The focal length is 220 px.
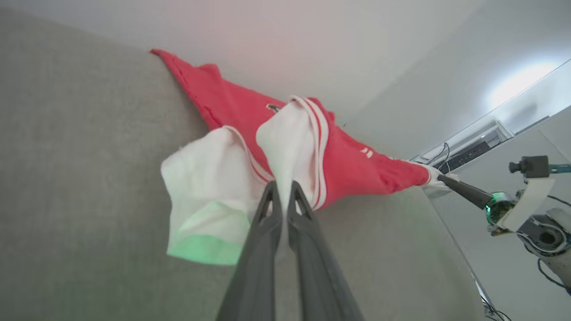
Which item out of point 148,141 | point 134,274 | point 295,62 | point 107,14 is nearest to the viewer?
point 134,274

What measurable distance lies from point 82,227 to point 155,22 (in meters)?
0.30

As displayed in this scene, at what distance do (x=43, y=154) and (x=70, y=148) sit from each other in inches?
0.60

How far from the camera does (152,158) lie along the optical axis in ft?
0.60

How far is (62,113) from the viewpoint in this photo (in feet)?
0.54

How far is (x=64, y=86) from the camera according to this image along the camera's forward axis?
0.590 ft

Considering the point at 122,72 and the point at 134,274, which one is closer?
the point at 134,274

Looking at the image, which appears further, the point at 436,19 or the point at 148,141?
the point at 436,19

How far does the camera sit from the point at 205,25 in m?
0.33

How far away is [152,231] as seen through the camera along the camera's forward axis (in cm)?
15.1

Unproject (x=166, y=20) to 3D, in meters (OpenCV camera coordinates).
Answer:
(-0.169, -0.192, 0.308)

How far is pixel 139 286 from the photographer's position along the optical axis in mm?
129

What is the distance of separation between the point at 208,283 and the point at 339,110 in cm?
54.0

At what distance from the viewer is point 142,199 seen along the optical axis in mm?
160

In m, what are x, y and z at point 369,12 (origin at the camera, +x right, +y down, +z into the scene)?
(0.159, -0.268, 0.406)

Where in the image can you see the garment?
(286,146)

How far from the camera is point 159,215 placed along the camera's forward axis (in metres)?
0.16
